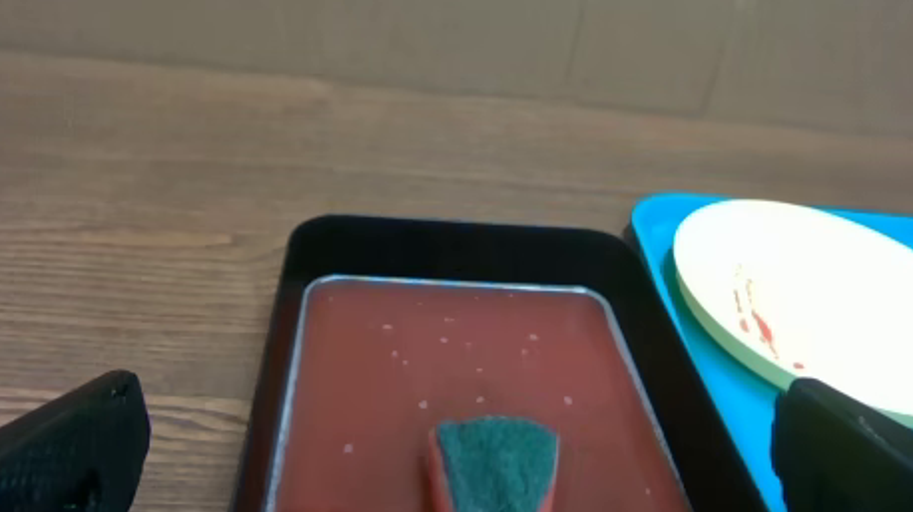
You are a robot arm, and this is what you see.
How far across, left or right, is the yellow plate located at <830, 307> from the jaws? Tell me briefly.
Just about 0.227 m to the right.

What is the depth gap between the gripper fingertips and the yellow plate located at <830, 307>, along the approach direction only? Tell me briefly.
Roughly 0.251 m.

